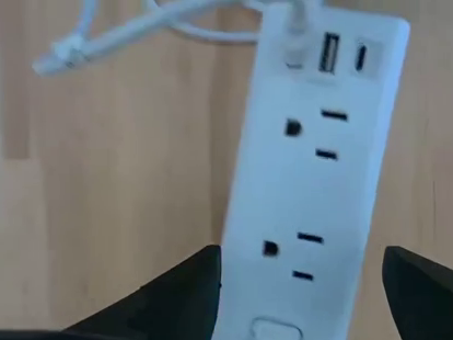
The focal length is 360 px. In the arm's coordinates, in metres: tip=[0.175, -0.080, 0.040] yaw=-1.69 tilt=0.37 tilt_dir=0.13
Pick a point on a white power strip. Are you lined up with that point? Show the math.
White power strip: at (303, 188)
Going straight down, the gripper lands at: (294, 261)
Error right in the image ≈ 0.003 m
Error up in the image ≈ 0.023 m
Image right, in the arm's axes = (cos(yaw), sin(yaw)) = (cos(-1.69), sin(-1.69)) = (-0.119, -0.993)
Image up, in the arm's axes = (-sin(yaw), cos(yaw)) = (0.993, -0.119)
Move = error right × image right + error up × image up = 0.003 × (-0.119, -0.993) + 0.023 × (0.993, -0.119) = (0.022, -0.006) m
Goal = tip + move = (0.175, -0.080) + (0.022, -0.006) = (0.197, -0.086) m
Length of the move = √(0.022² + (-0.006)²) = 0.023 m
Lined up (within 0.02 m)? 0.023 ≥ 0.02, so no
